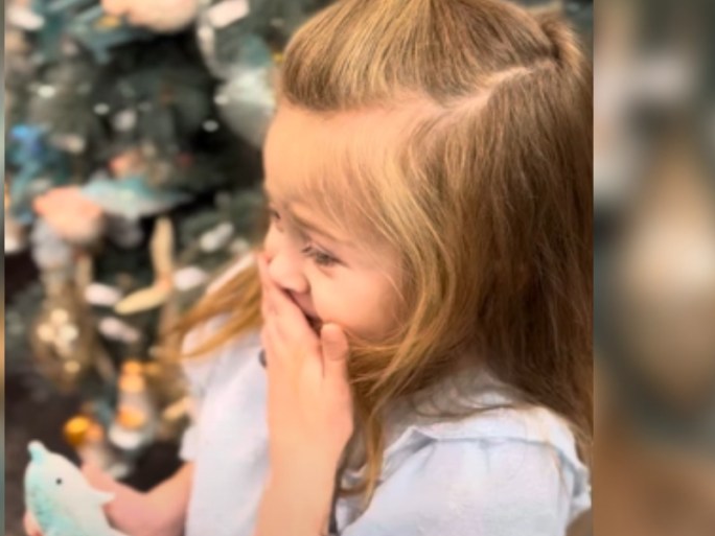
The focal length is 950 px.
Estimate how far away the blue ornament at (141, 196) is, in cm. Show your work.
Edges: (81, 188), (188, 198)
Physical span ≈ 9.2 cm
Span in pixels = √((188 − 81)² + (198 − 188)²) = 107 px
Distance = focal length × physical span ÷ span in pixels = 950 × 9.2 ÷ 107 = 81.7 cm
